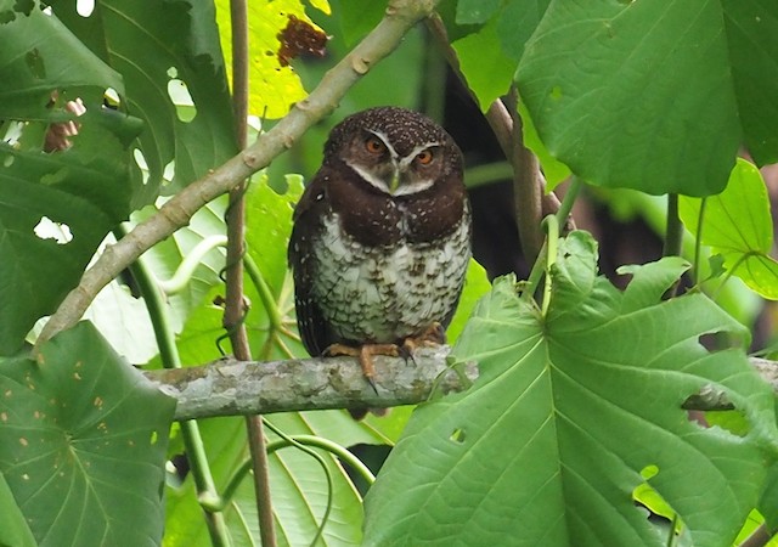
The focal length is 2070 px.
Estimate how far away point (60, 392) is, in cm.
104.7
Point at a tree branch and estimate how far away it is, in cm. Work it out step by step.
Location: (308, 383)
Edges: (162, 390), (475, 376)
Span in pixels = sqrt((475 - 162)**2 + (390 - 376)**2) = 313 px
Actual span ~ 17.5 cm
Distance = focal length * actual span / span in pixels = 2070 * 17.5 / 313 = 115.7 cm
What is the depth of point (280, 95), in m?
1.32
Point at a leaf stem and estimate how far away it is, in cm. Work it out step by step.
Location: (187, 427)
Edges: (122, 227), (224, 546)
Span in pixels = sqrt((224 - 122)**2 + (546 - 227)**2) = 335 px
Actual span ~ 20.0 cm
Distance = focal length * actual span / span in pixels = 2070 * 20.0 / 335 = 123.6 cm
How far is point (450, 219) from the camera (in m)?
1.42
